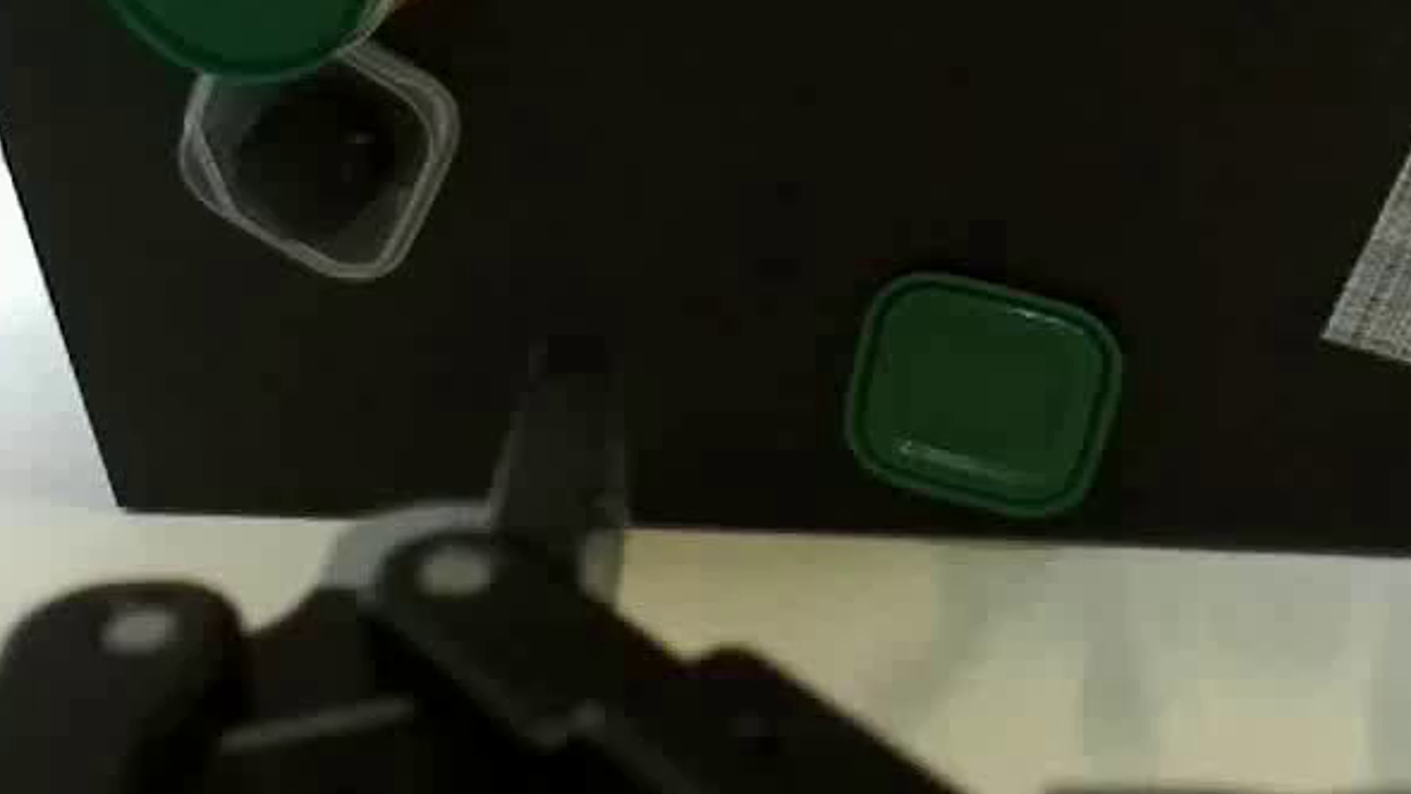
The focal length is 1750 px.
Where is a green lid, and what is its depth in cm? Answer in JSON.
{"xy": [988, 364], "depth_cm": 62.0}
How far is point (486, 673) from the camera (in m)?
0.10
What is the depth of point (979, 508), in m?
0.65
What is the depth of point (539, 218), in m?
0.64
